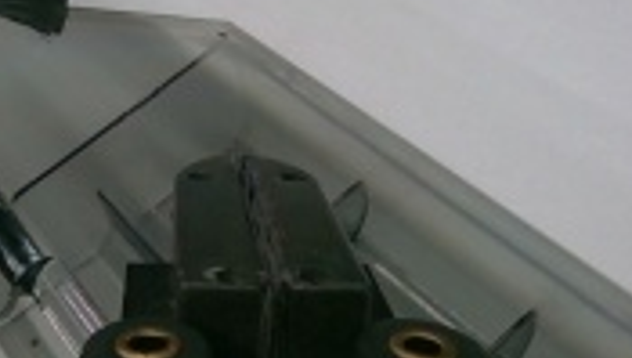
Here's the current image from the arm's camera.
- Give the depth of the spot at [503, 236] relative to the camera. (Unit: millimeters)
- 206 millimeters.
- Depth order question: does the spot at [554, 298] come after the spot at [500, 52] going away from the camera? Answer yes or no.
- No.
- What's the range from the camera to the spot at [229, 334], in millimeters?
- 74 millimeters.
